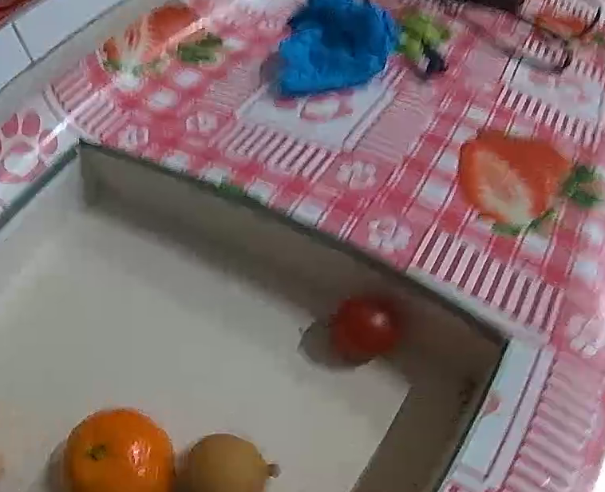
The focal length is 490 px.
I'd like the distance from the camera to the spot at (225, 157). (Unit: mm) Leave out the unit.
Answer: 258
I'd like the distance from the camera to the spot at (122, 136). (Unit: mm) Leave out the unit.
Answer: 276
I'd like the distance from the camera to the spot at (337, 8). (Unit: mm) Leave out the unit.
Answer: 316
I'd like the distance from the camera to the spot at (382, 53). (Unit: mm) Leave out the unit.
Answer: 291
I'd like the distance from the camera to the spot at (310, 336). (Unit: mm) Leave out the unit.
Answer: 185
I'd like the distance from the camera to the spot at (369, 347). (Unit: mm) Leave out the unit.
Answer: 170
